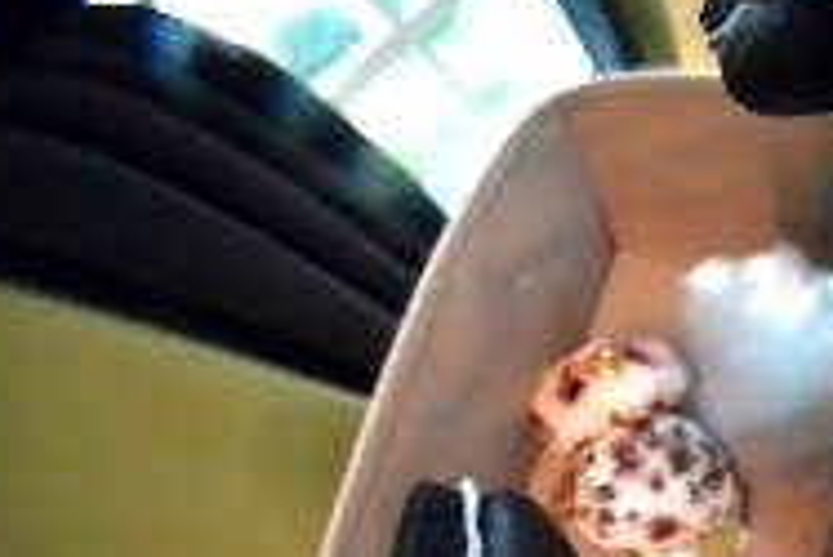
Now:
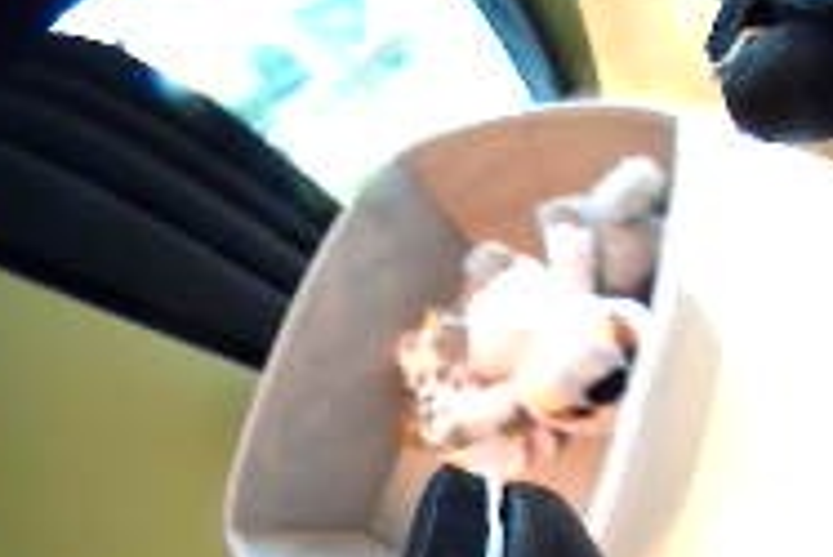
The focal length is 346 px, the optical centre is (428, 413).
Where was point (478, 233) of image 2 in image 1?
[632, 234]
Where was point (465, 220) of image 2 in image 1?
[619, 215]
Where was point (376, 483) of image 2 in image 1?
out of view
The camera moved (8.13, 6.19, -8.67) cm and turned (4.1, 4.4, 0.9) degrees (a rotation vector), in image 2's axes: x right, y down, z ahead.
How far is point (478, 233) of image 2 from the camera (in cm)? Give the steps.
In image 1: (632, 234)
Lens distortion: too large to triangulate
Depth ≈ 32.1 cm
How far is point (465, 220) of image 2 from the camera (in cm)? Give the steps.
In image 1: (619, 215)
Lens distortion: too large to triangulate
Depth ≈ 31.2 cm
